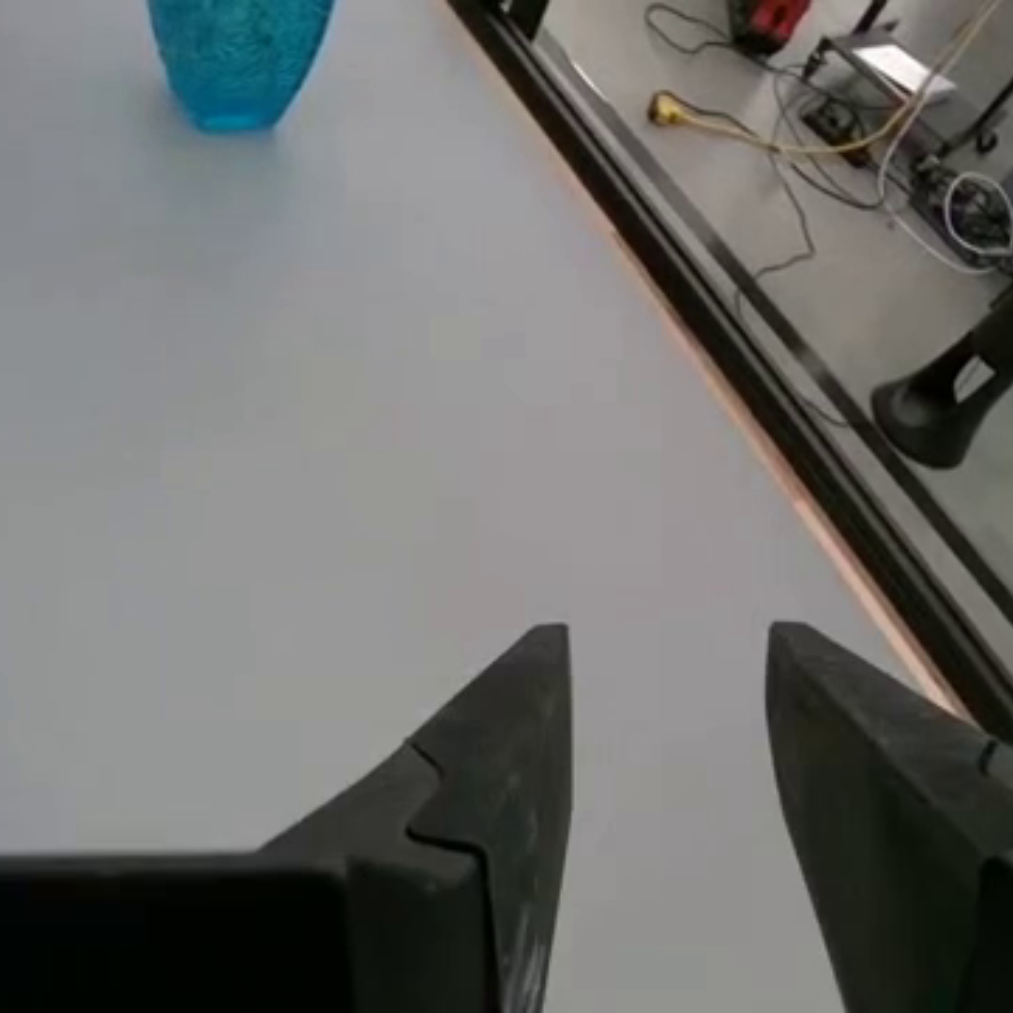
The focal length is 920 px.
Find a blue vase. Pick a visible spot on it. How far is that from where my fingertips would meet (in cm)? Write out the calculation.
Where the fingertips would meet: at (673, 668), depth ≈ 10.9 cm
Blue vase: at (237, 43), depth ≈ 42.6 cm
Ahead = object depth - fingertip depth = 42.6 - 10.9 = 31.7 cm
Right of the fingertips ≈ -17.4 cm
Down from the fingertips ≈ -23.9 cm
Straight-line distance = √(ahead² + right² + down²) = √(31.7² + (-17.4)² + (-23.9)²) = 43.3 cm
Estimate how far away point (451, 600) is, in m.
0.367
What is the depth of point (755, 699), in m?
0.402
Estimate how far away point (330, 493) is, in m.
0.372
